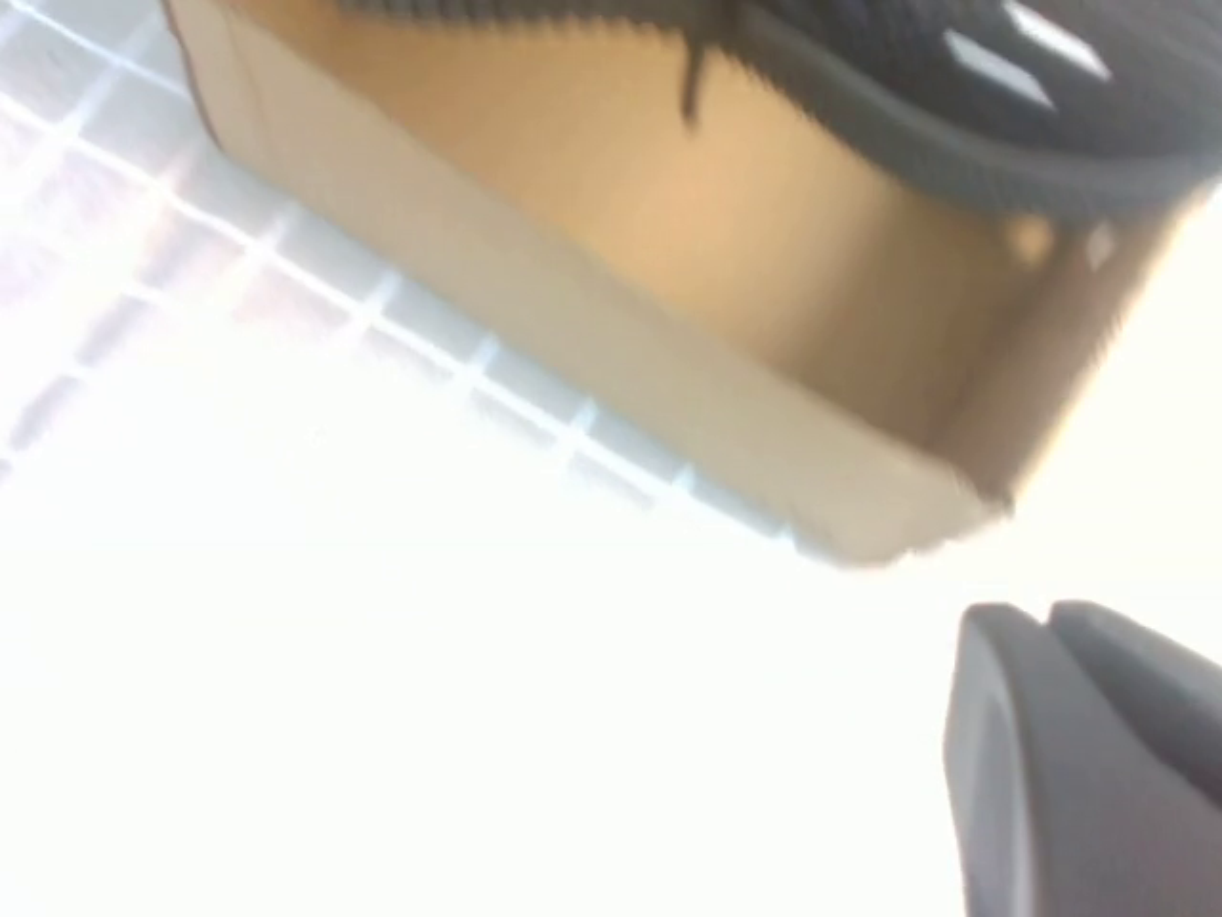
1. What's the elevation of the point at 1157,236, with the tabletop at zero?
12.0cm
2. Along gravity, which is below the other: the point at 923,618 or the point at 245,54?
the point at 923,618
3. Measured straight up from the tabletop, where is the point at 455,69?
1.5cm
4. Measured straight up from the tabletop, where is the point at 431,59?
1.5cm
